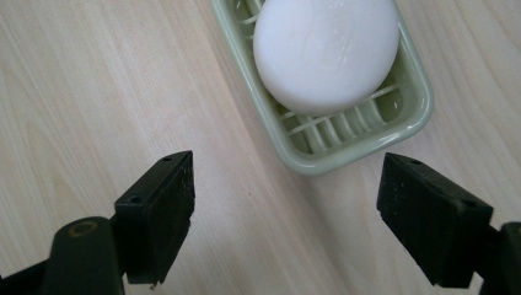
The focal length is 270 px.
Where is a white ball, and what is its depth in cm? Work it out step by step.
Pixel: (326, 39)
Opposite edges: (254, 57), (395, 57)
Apparent span = 395 - 254 = 141 px
Real span: about 6.3 cm
Depth = focal length * real span / apparent span = 270 * 6.3 / 141 = 12.1 cm
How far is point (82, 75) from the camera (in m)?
0.179
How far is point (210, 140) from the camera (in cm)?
17.5
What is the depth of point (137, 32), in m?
0.175
